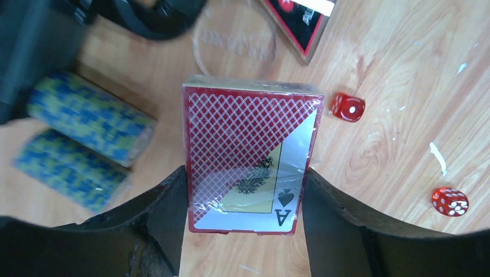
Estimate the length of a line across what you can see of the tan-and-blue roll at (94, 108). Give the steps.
Real size: about 3.8 cm
Endpoints: (77, 141), (104, 91)
Size in the image = sqrt((104 - 77)^2 + (141 - 91)^2) = 57 px
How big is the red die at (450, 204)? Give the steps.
Real size: about 2.3 cm
Endpoints: (450, 187), (450, 216)
Size in the image = 216 - 187 = 29 px
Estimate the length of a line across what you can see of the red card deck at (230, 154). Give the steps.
Real size: about 6.2 cm
Endpoints: (186, 153), (309, 156)
Size in the image = sqrt((309 - 186)^2 + (156 - 153)^2) = 123 px
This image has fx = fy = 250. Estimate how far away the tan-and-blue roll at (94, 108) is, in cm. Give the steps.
Distance from the camera = focal length * real size / size in the image = 250 * 3.8 / 57 = 16.7 cm
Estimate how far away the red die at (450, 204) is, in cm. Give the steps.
Distance from the camera = focal length * real size / size in the image = 250 * 2.3 / 29 = 19.8 cm
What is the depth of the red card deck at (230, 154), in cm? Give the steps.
Distance from the camera = focal length * real size / size in the image = 250 * 6.2 / 123 = 12.6 cm
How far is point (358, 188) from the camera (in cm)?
21.2
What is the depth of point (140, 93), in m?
0.190
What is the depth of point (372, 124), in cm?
19.3
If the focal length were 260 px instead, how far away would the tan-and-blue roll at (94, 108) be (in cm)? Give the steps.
Distance from the camera = focal length * real size / size in the image = 260 * 3.8 / 57 = 17.3 cm
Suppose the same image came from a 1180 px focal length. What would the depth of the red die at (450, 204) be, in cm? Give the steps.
Distance from the camera = focal length * real size / size in the image = 1180 * 2.3 / 29 = 93.6 cm
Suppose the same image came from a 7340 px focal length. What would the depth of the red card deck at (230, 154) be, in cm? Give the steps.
Distance from the camera = focal length * real size / size in the image = 7340 * 6.2 / 123 = 370.0 cm
